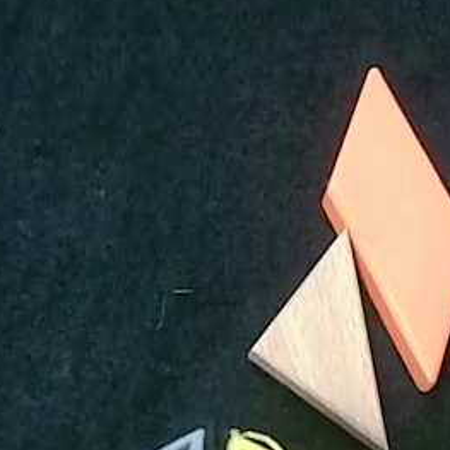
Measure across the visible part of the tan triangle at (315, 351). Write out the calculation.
Actual size ≈ 2.4 cm
Edges: (255, 362), (368, 342)
Size in the image = √((368 − 255)² + (362 − 342)²) = 115 px
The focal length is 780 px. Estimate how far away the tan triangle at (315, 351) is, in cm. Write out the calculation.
Distance = focal length × actual size / size in the image = 780 × 2.4 / 115 = 16.3 cm
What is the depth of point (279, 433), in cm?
16.2
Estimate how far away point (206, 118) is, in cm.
18.0
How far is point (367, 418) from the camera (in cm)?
15.9
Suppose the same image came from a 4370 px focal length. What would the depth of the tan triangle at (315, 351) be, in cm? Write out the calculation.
Distance = focal length × actual size / size in the image = 4370 × 2.4 / 115 = 91.2 cm
